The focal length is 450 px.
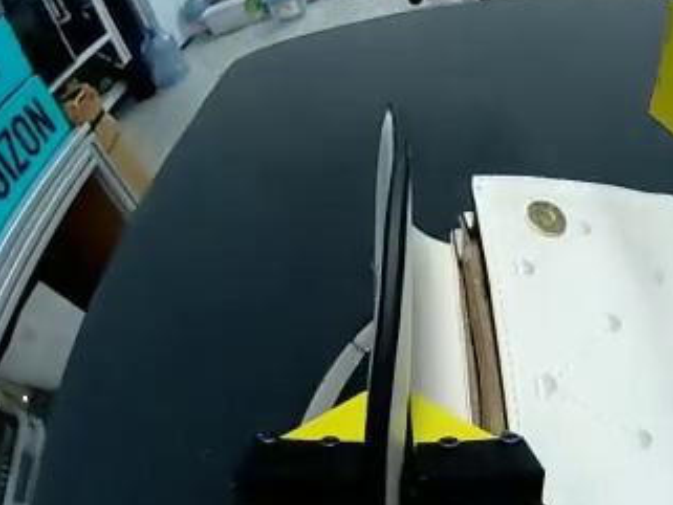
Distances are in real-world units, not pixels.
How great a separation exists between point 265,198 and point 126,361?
7.19 inches

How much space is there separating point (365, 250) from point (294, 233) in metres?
0.07

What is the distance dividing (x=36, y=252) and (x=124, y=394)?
545mm

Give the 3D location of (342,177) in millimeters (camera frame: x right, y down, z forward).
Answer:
(5, -64, 371)

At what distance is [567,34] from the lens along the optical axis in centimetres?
43.1

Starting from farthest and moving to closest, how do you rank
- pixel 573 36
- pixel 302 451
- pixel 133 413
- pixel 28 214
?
pixel 28 214, pixel 573 36, pixel 133 413, pixel 302 451

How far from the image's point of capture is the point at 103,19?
115.30 inches

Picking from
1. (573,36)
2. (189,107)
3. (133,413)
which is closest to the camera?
(133,413)

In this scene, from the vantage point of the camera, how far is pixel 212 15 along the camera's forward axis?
3612mm

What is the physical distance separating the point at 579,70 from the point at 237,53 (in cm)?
339.6

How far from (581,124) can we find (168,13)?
4281 mm

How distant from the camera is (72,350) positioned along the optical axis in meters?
0.34

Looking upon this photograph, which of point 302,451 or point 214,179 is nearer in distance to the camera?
point 302,451

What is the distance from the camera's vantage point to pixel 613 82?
1.141 ft

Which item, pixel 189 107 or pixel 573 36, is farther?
pixel 189 107

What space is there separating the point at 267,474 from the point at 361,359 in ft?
0.57

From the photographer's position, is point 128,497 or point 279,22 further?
point 279,22

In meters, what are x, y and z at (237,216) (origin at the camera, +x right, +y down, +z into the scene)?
(-0.087, -0.031, 0.383)

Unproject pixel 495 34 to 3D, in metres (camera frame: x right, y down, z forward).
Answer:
(0.190, -0.270, 0.474)

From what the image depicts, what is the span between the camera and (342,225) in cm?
33.3

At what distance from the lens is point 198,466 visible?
0.788 feet

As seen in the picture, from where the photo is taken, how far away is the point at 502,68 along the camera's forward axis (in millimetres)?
416

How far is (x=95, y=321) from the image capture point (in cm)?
35.8
